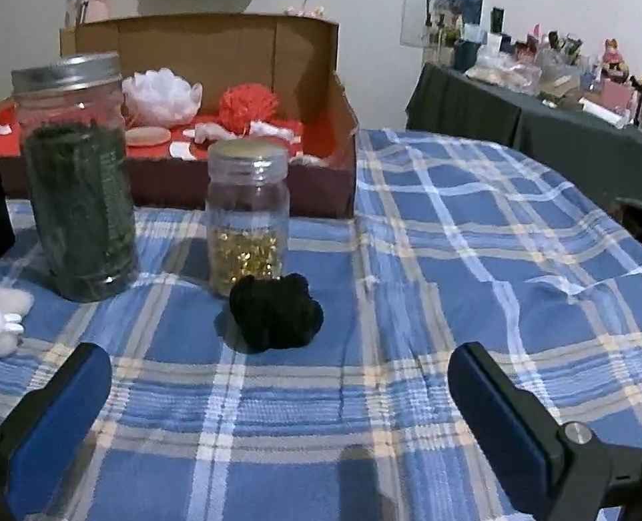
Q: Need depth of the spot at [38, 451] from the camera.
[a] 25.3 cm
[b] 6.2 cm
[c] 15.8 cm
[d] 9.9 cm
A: b
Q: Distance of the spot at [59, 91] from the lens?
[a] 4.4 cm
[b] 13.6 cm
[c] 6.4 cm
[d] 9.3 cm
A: b
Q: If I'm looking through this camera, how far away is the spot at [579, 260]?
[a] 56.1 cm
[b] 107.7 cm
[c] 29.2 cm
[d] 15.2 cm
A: c
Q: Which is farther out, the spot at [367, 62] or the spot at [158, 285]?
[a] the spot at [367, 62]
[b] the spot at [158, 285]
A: a
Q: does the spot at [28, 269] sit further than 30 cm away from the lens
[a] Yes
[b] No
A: b
